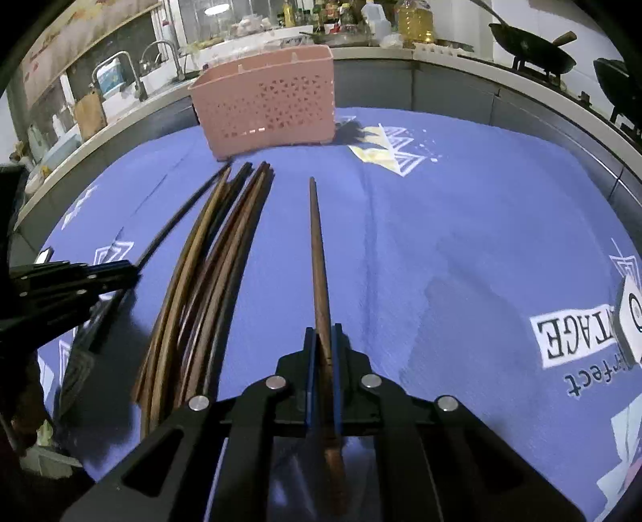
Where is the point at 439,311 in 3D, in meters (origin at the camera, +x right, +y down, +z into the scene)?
(0.066, 0.020, 0.129)

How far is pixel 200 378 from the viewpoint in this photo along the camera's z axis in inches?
4.69

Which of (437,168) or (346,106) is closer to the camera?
(437,168)

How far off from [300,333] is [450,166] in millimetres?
218

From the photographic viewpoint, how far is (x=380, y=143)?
0.817 feet

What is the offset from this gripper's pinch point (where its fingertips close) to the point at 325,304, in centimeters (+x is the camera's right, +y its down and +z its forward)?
(0.0, -2.0, 0.7)

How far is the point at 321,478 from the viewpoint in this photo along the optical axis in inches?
3.44

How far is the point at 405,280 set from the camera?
5.60 inches

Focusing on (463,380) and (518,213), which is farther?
(518,213)

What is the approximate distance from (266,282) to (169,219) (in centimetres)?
14.4

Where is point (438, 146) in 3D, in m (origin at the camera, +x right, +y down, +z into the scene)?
(0.137, -0.153, 0.242)

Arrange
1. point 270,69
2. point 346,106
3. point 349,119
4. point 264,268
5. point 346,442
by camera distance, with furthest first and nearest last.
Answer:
point 346,106 → point 349,119 → point 270,69 → point 264,268 → point 346,442

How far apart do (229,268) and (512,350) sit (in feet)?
0.61

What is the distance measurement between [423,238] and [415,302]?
51 millimetres

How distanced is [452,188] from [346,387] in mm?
196

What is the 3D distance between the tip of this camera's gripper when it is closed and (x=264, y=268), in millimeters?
65

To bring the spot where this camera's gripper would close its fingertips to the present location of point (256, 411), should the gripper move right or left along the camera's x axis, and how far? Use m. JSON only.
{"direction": "left", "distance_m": 0.020}

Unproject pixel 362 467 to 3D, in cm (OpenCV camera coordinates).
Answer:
(1.8, 9.0, 8.9)

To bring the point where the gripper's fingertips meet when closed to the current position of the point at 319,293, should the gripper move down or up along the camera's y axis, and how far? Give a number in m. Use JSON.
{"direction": "up", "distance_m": 0.026}

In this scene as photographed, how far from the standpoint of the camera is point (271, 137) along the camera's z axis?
24.9 cm

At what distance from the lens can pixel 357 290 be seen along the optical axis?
14.3 centimetres

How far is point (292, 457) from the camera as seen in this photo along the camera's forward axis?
3.74 inches

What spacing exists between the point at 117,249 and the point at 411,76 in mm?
977

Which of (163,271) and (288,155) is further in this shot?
(288,155)

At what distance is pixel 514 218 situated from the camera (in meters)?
0.16

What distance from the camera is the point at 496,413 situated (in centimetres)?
9.1

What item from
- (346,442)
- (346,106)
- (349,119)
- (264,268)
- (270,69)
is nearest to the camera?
(346,442)
